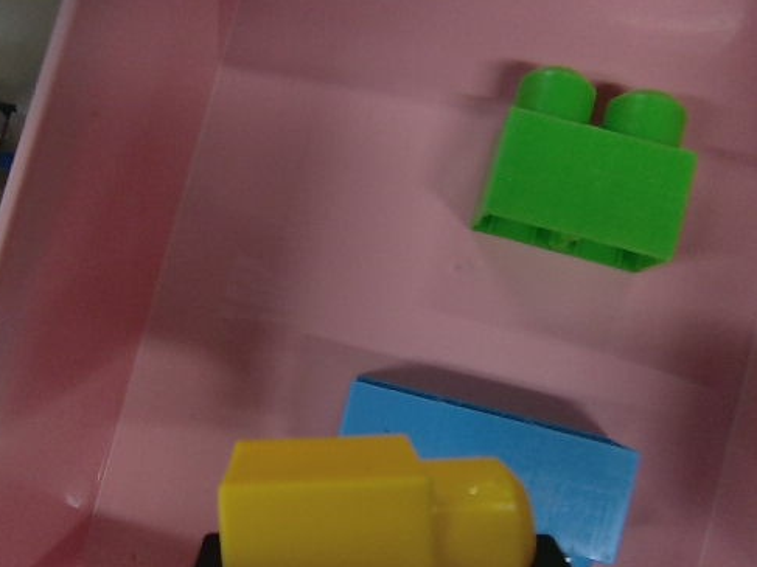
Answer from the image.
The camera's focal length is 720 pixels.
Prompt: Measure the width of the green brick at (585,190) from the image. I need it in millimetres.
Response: 64 millimetres.

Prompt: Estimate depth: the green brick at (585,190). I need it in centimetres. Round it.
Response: 24 centimetres.

